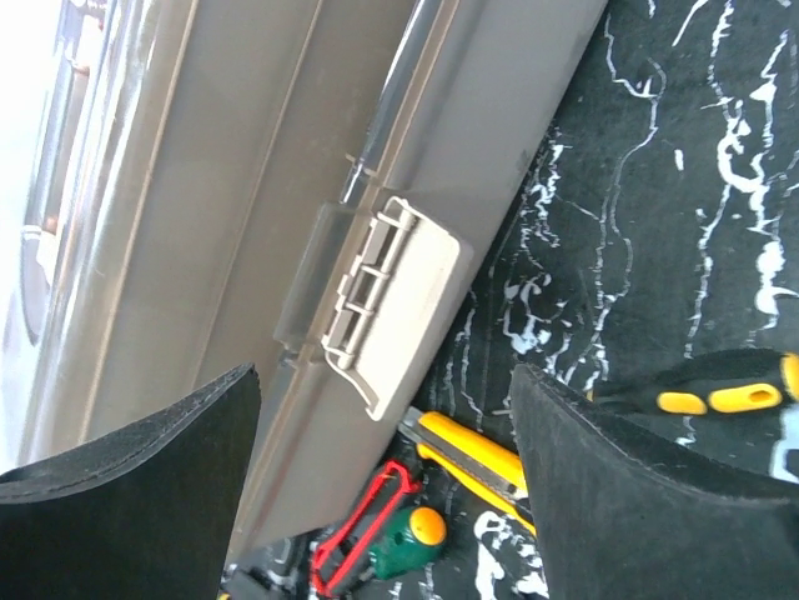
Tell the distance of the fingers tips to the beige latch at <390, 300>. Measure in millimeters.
102 millimeters
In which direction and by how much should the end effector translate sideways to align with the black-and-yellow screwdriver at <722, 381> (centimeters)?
right: 12.8 centimeters
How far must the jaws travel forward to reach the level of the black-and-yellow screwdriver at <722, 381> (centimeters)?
2.5 centimeters
